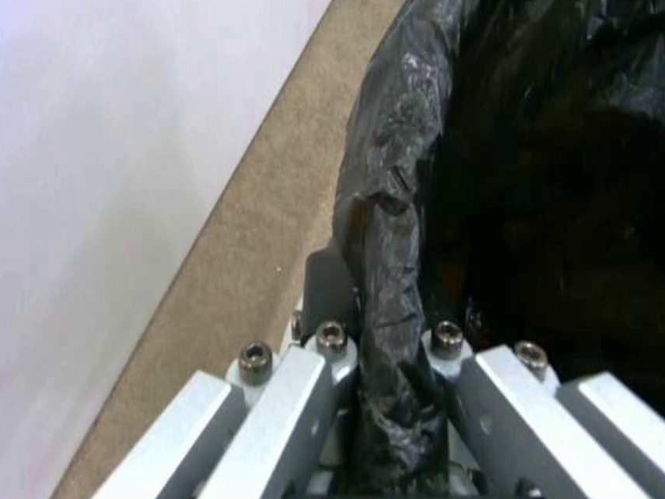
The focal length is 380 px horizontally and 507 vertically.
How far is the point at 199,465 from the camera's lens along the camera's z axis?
73 mm

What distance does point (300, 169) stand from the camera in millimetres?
618

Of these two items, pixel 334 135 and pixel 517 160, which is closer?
pixel 517 160

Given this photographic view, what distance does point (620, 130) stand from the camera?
165mm

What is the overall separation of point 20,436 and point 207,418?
404 millimetres

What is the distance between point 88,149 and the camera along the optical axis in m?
0.331

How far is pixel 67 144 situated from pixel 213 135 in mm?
216

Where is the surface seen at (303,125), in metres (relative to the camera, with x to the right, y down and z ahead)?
(-0.051, -0.159, 0.654)

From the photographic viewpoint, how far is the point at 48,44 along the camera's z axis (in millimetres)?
271

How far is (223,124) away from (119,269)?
0.658 ft

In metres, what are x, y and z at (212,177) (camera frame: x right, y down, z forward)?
(-0.171, -0.076, 0.538)

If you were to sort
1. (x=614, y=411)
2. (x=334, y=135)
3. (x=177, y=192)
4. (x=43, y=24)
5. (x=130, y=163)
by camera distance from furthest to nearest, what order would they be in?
(x=334, y=135), (x=177, y=192), (x=130, y=163), (x=43, y=24), (x=614, y=411)

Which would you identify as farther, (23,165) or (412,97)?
(23,165)

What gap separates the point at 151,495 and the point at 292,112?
25.13 inches

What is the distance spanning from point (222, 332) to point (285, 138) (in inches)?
10.57

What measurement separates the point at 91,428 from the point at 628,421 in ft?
1.736

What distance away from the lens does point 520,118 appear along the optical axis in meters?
0.168

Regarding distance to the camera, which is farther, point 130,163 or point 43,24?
point 130,163

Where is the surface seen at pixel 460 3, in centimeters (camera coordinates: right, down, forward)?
(4.3, -6.2, 12.7)

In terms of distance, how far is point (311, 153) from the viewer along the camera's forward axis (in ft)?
2.076

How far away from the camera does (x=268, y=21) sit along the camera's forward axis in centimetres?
55.5

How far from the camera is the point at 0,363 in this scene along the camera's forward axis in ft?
1.033

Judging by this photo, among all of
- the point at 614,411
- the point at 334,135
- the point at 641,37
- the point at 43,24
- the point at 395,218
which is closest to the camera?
the point at 614,411
